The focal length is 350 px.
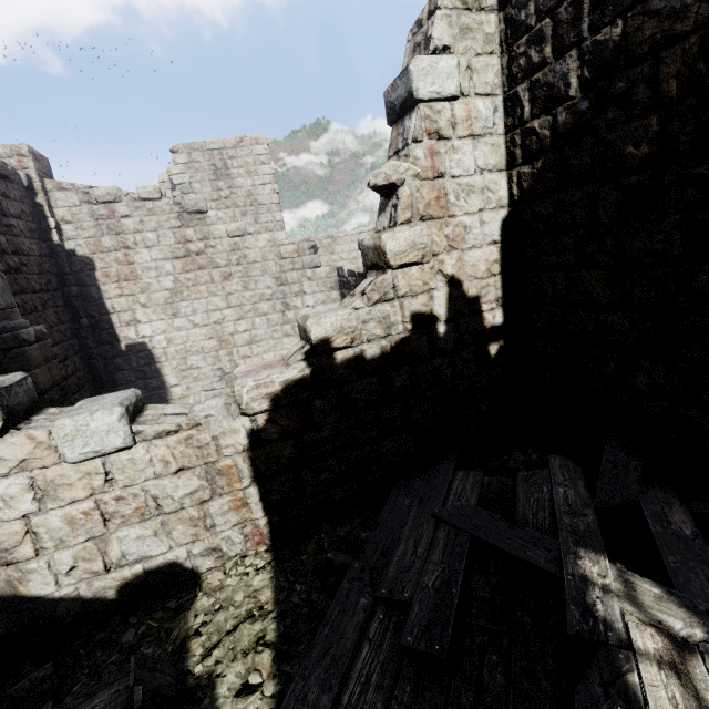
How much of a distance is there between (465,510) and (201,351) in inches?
436

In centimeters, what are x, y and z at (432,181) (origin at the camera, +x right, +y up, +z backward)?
(103, 229, -468)

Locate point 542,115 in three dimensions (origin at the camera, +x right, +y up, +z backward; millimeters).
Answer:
(2309, 2936, -4359)

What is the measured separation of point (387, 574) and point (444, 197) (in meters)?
4.59

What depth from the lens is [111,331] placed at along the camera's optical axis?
11625 mm

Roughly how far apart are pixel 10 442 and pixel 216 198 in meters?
15.4

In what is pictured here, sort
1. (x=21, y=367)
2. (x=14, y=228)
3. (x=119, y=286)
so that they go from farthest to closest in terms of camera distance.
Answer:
(x=119, y=286)
(x=14, y=228)
(x=21, y=367)

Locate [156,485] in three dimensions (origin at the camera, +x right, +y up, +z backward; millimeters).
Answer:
(-2290, -1520, -4105)

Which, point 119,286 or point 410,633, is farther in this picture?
point 119,286

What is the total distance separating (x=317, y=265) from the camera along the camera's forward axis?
44.2ft

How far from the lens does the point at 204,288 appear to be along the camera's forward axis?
12.3m

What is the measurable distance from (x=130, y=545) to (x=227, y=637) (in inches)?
61.2

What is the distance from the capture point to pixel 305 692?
2.75 metres

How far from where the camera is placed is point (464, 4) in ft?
14.5

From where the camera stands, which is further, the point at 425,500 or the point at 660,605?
the point at 425,500

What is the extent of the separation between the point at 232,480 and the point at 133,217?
10679 millimetres

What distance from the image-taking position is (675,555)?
311 centimetres

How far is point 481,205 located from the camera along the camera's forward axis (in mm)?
5000

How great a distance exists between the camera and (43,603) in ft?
12.9

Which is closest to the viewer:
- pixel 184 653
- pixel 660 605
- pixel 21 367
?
pixel 660 605

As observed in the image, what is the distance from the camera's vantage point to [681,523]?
11.1 ft

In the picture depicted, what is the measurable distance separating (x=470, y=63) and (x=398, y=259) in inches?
106

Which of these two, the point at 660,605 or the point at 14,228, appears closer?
the point at 660,605
